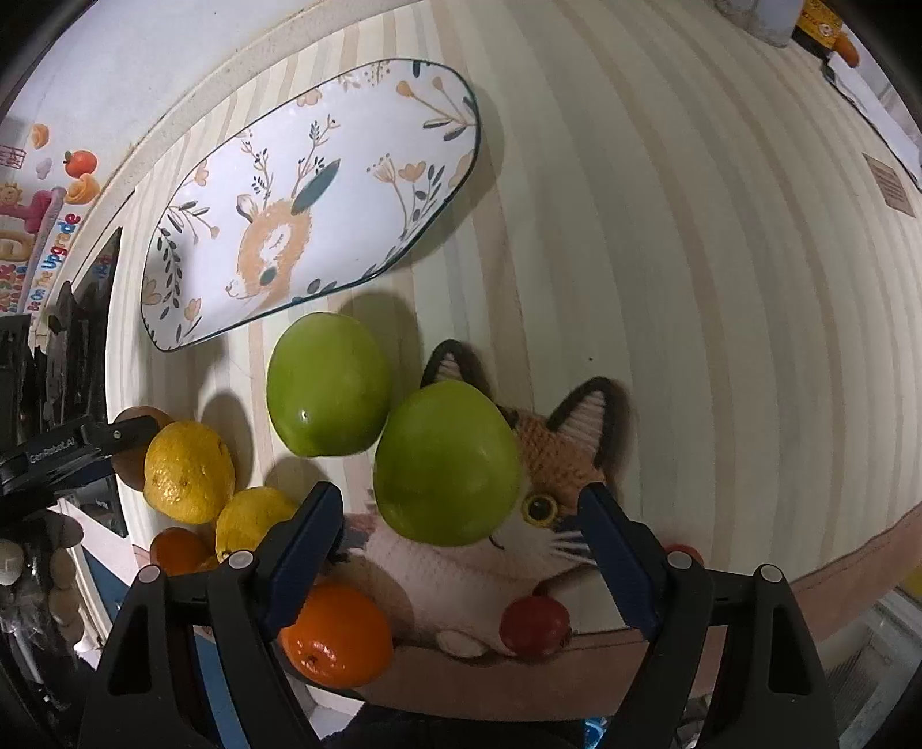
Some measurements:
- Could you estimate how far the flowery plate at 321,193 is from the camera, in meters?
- 0.171 m
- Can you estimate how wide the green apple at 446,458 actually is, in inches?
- 2.0 in
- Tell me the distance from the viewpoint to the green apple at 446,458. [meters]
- 0.113 m
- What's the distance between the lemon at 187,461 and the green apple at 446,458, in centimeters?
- 14.9 cm
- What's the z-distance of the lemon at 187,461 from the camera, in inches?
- 5.9 in
